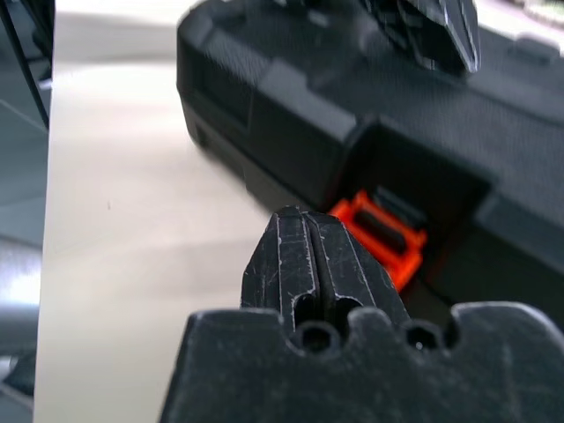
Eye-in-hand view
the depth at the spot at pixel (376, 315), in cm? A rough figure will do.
It's 6 centimeters away.

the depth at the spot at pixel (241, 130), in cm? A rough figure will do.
It's 13 centimeters away.

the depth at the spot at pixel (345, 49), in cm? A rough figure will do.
It's 13 centimeters away.

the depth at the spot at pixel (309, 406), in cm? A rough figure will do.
It's 4 centimeters away.

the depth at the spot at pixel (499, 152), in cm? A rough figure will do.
It's 10 centimeters away.

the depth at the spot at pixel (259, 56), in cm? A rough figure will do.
It's 12 centimeters away.

